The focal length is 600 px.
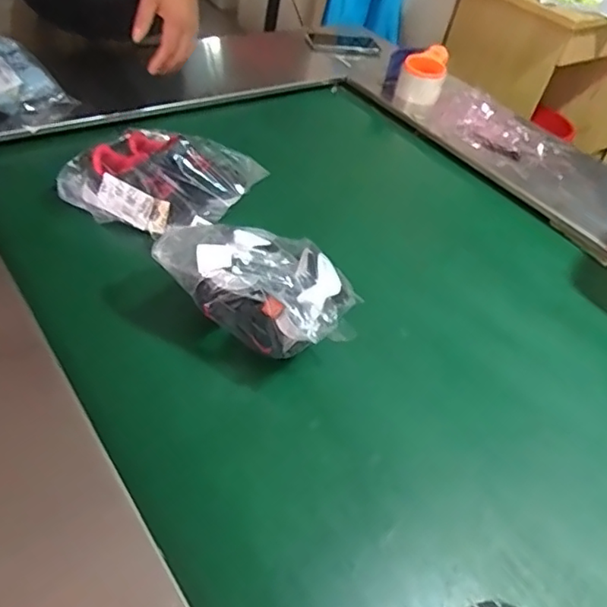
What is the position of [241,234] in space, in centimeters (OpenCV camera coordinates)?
(-7.7, -8.5, 73.1)

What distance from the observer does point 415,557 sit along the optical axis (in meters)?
0.55

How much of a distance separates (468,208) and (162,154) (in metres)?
0.49

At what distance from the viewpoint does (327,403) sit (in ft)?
2.13

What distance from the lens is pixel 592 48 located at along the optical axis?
1.88 m

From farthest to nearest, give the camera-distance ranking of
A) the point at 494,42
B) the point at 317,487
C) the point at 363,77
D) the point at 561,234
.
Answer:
the point at 494,42, the point at 363,77, the point at 561,234, the point at 317,487

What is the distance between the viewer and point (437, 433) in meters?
0.65

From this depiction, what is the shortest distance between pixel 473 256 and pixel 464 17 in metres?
1.47

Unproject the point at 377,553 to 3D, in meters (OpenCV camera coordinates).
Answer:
(0.064, 0.221, 0.543)

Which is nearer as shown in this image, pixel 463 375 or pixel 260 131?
pixel 463 375

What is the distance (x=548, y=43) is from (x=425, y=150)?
1.00 metres

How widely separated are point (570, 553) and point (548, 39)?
166.2 centimetres

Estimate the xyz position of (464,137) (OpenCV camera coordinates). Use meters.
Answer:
(0.298, -0.308, 1.122)

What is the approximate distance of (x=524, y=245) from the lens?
3.019 feet

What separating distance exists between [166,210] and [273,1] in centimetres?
184.0

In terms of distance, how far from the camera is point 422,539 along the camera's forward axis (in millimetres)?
561

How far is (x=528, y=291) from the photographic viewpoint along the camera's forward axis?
84.5cm

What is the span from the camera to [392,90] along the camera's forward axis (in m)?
1.21

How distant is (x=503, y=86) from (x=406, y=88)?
90.7 centimetres

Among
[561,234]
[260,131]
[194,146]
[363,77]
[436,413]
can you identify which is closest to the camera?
[436,413]

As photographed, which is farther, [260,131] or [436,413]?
[260,131]

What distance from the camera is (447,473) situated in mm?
616

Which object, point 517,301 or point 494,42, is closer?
point 517,301
